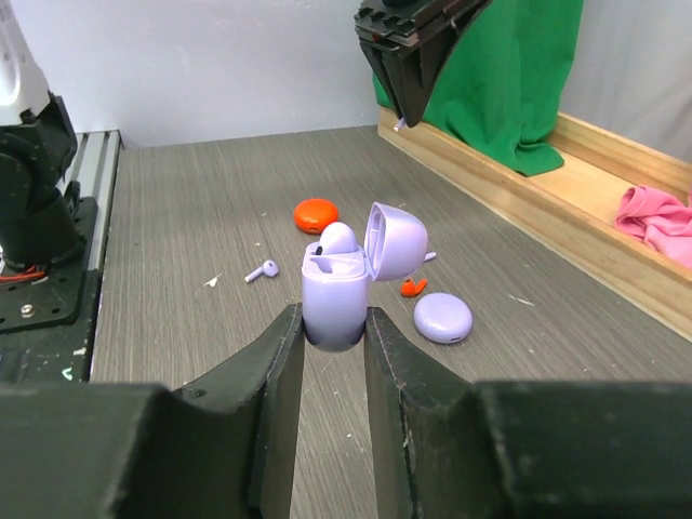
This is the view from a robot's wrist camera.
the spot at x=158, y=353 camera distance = 0.34 m
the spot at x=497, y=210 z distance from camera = 0.51 m
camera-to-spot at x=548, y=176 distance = 0.58 m
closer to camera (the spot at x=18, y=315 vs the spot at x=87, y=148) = The spot at x=18, y=315
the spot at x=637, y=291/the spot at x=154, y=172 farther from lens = The spot at x=154, y=172
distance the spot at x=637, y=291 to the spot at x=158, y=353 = 0.43 m
